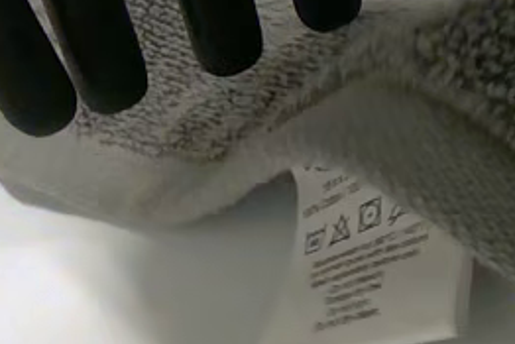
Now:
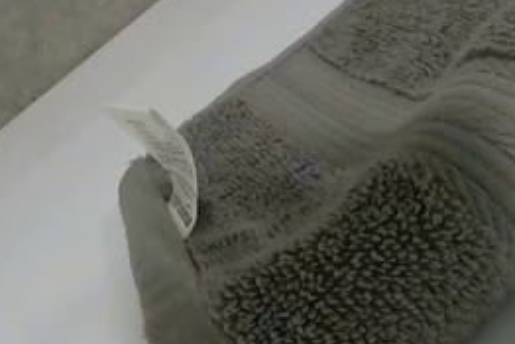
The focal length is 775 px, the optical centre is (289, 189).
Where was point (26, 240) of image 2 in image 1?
out of view
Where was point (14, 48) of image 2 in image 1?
out of view
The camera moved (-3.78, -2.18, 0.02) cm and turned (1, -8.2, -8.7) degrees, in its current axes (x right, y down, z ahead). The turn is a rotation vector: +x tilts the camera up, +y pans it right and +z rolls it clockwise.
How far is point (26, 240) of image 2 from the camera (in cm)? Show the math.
Match in image 1: out of view, so can't triangulate
Estimated depth ≈ 37.7 cm
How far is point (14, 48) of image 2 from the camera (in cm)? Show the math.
Match in image 1: out of view, so can't triangulate
Estimated depth ≈ 60.1 cm
